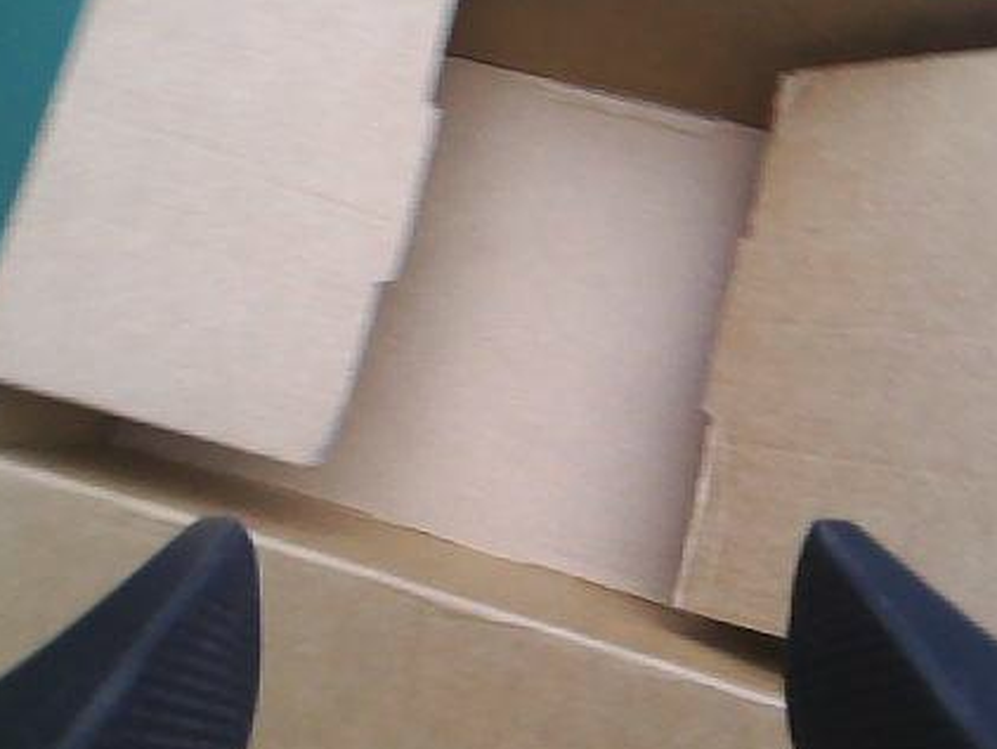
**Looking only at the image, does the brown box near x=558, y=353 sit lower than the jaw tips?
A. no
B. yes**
A.

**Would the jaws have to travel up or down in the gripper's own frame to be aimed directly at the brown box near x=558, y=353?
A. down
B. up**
A.

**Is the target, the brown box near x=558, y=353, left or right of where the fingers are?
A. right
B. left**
A.

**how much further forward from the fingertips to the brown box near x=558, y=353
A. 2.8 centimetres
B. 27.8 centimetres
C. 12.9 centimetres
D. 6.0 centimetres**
B.

